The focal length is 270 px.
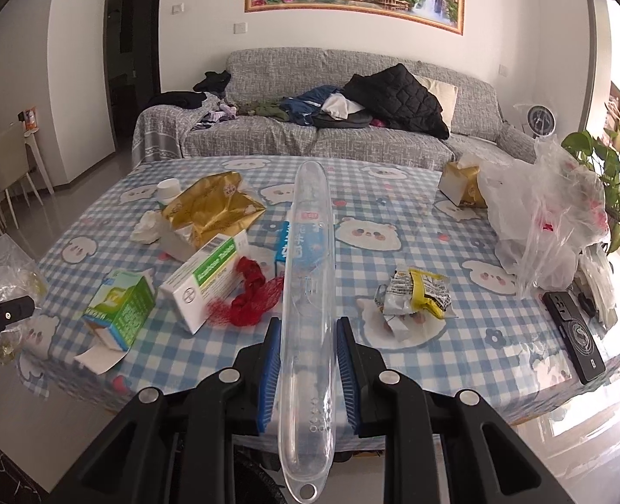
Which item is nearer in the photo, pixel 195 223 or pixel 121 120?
pixel 195 223

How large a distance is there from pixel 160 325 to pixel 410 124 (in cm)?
137.4

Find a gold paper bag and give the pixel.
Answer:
(214, 208)

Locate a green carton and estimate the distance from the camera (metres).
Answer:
(119,307), 0.202 metres

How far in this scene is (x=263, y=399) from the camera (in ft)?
0.229

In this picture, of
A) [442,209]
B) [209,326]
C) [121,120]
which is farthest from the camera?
[121,120]

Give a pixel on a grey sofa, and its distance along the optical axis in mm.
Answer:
(377, 143), 1057 mm

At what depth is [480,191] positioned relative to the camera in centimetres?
39.8

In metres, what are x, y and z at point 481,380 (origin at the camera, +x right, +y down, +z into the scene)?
(0.173, 0.129, 0.205)

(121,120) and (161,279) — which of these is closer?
(161,279)

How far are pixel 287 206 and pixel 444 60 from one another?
1859mm

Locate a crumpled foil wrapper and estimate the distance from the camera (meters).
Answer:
(413, 299), 0.248 meters

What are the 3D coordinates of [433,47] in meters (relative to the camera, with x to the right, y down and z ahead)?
(0.861, -1.444, 1.310)

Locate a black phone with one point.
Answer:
(573, 333)

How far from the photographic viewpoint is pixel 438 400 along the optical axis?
0.067 metres

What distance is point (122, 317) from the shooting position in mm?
205

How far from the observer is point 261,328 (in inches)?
10.09

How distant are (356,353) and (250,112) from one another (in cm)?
155.4

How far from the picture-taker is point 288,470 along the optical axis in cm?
8.7

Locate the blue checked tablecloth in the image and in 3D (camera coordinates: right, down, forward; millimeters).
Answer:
(391, 195), at (161, -113, 502)

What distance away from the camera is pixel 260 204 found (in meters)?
0.407

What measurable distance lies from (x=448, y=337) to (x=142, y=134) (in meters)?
1.408

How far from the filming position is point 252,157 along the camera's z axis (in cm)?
64.1
